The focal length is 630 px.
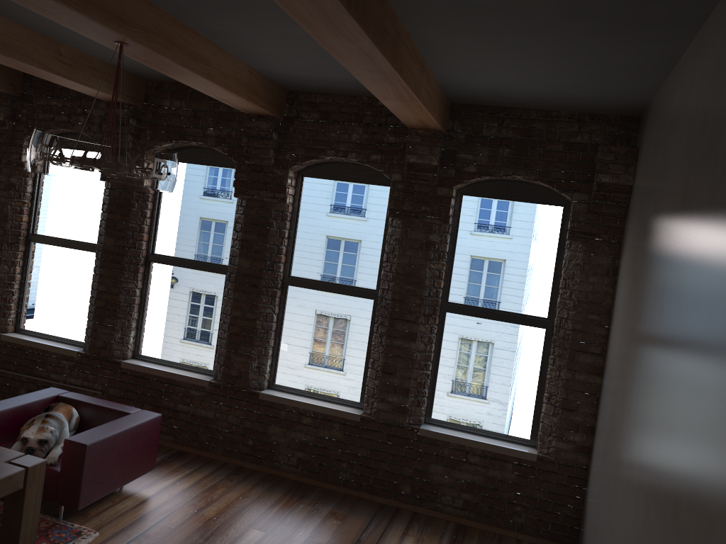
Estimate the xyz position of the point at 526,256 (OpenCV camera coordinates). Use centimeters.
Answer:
(135, 11, 520)

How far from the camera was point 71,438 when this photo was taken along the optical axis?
421 centimetres

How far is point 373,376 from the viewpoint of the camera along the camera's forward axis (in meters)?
5.38

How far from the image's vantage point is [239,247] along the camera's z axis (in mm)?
5715

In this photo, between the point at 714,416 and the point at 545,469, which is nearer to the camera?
the point at 714,416

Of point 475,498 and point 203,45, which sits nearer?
point 203,45

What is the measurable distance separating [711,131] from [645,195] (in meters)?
1.57

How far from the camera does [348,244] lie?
18.5 ft

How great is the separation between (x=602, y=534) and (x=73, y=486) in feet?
11.0

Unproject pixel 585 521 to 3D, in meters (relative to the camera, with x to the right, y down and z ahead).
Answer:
(1.62, 2.03, 4.56)

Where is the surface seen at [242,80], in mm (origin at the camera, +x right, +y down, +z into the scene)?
(-920, -1239, 4780)

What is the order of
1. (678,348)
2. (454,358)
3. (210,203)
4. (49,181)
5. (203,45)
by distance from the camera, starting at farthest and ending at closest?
(49,181), (210,203), (454,358), (203,45), (678,348)

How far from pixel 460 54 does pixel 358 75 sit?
0.68m

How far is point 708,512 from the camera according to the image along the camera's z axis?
1.79 m

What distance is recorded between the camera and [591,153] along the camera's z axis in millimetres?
4849

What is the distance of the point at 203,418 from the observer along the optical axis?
5.78 m

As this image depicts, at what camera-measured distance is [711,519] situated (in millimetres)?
1756

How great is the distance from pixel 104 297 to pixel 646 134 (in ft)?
16.3

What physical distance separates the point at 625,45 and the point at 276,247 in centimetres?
339

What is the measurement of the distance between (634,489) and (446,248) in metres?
2.65

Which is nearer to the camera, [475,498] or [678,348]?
[678,348]

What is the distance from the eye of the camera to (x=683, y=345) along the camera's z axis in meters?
2.38

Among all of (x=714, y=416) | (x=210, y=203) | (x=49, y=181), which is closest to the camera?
(x=714, y=416)
